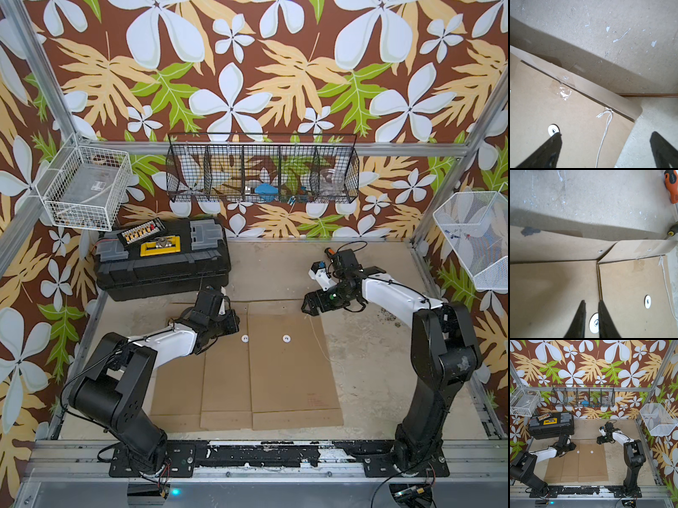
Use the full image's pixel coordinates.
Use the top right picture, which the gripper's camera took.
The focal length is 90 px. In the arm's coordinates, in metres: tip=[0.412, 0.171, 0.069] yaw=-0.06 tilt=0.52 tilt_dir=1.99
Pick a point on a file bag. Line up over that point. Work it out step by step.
File bag: pixel (544, 109)
Where the gripper would land: (615, 117)
Error right in the picture: about -0.139 m
Error up in the picture: about 0.004 m
Picture right, in the arm's axes = (cos(yaw), sin(yaw)) = (cos(-0.06), sin(-0.06)) = (0.998, -0.060)
Picture up, in the arm's axes = (-sin(yaw), cos(yaw)) = (0.060, 0.998)
Move = error right * picture right + error up * picture up = -0.139 * (0.998, -0.060) + 0.004 * (0.060, 0.998) = (-0.138, 0.012) m
New position = tip + move = (0.412, 0.171) + (-0.138, 0.012) = (0.274, 0.183) m
Distance to move = sqrt((-0.138)^2 + 0.012^2) = 0.139 m
Lined up to begin with (within 0.02 m)? 0.139 >= 0.02, so no
